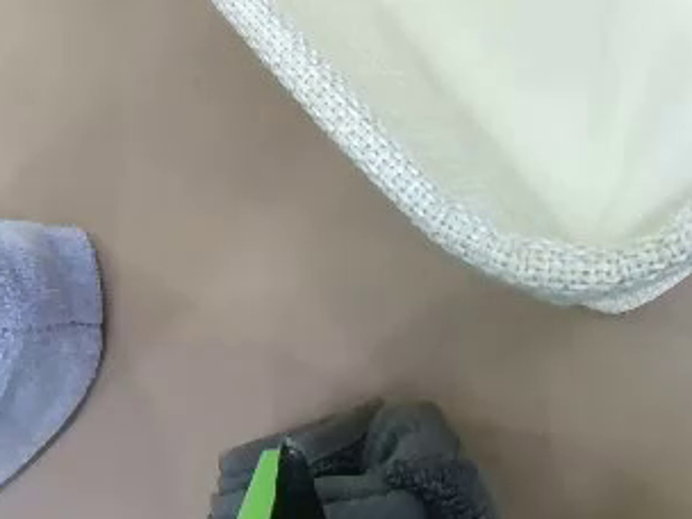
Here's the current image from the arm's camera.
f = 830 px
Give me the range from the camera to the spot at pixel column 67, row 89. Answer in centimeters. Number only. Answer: 30.4
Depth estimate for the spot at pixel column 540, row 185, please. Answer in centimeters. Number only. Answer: 24.0
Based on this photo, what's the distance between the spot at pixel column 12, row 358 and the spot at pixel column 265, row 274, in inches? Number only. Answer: 3.5
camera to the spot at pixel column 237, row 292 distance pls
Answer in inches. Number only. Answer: 10.9
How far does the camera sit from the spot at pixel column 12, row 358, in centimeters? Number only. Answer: 25.7
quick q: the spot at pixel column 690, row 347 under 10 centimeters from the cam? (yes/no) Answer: No
